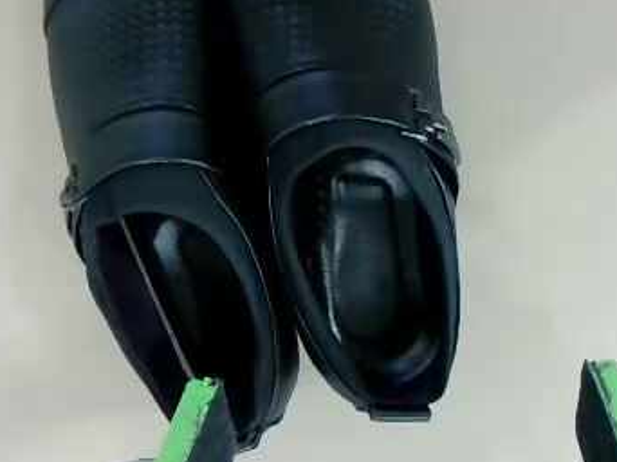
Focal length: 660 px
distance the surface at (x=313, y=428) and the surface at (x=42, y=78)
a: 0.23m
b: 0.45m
a
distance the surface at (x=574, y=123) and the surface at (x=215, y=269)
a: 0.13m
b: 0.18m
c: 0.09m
b
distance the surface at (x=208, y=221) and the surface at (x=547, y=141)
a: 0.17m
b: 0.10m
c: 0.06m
a
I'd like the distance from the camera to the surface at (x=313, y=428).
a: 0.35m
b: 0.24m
a
